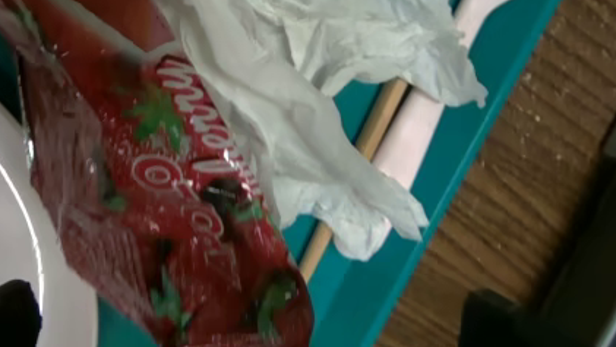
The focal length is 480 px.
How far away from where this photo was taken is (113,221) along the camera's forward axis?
3.57 inches

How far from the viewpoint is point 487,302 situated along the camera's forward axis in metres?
0.094

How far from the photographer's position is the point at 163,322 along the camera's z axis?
96 millimetres

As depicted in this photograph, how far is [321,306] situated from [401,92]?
0.087m

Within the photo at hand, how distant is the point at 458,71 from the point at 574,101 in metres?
0.104

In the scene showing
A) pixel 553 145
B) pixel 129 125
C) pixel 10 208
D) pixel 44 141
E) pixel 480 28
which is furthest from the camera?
pixel 553 145

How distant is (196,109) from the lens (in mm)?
80

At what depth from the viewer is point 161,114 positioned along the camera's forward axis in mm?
78

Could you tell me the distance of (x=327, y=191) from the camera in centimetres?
15.7

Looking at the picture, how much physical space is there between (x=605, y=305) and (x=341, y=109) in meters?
0.150

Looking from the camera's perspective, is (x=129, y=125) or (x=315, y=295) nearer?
(x=129, y=125)

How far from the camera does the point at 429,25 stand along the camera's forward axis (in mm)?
149

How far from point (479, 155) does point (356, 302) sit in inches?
3.19

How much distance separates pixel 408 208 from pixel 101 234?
85 millimetres

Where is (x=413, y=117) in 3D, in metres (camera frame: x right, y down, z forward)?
(0.037, -0.020, 0.175)

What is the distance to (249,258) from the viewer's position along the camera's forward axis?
0.296 ft

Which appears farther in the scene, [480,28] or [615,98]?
[615,98]

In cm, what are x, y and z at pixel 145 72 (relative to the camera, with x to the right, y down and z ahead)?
(-2.8, -1.7, 7.7)

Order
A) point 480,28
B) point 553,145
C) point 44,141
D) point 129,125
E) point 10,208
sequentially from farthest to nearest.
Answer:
point 553,145
point 480,28
point 10,208
point 44,141
point 129,125

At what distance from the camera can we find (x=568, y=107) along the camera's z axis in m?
0.228

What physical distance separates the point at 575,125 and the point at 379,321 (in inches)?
5.23

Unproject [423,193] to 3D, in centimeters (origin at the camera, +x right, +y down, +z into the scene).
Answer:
(4.3, 0.7, 18.5)
